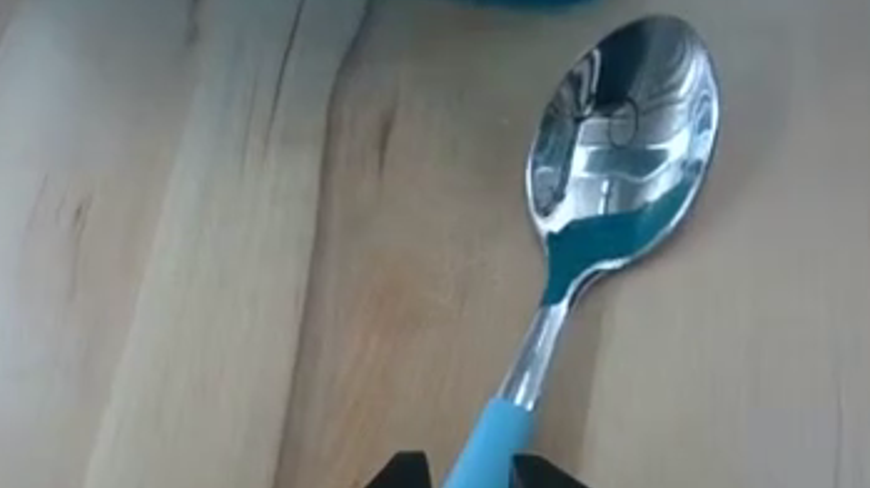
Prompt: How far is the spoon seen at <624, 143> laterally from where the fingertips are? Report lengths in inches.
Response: Roughly 1 inch to the right.

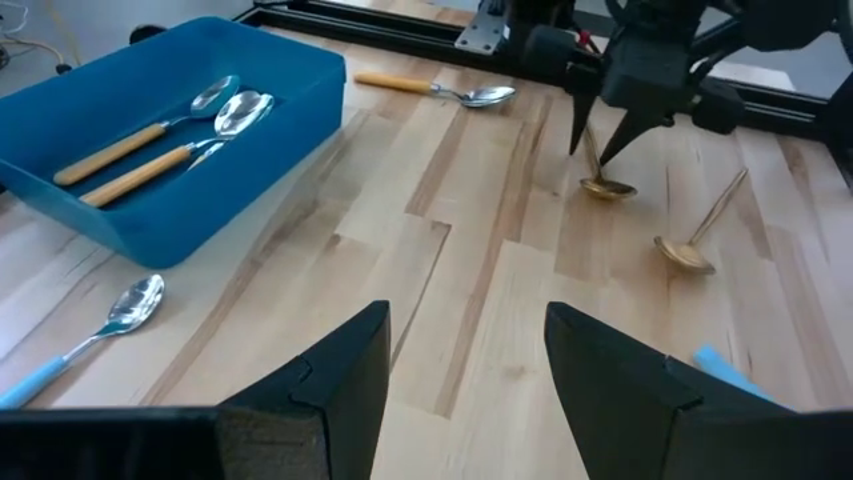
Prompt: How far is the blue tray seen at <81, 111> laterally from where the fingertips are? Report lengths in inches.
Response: Roughly 13 inches to the left.

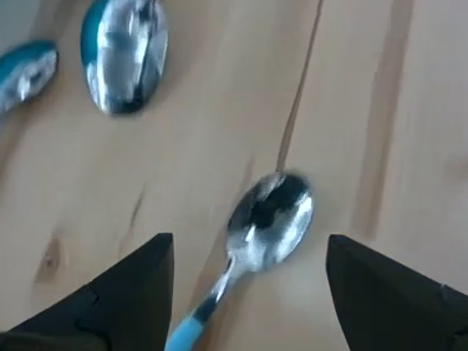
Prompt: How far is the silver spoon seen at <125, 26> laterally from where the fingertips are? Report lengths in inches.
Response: Roughly 2 inches to the left.

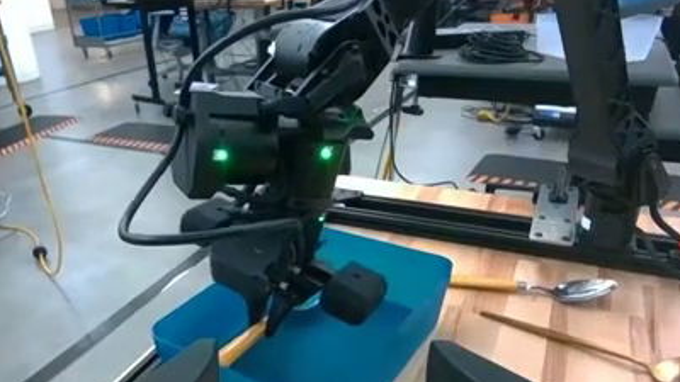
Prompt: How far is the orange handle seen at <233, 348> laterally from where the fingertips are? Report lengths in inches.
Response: Roughly 2 inches to the left.

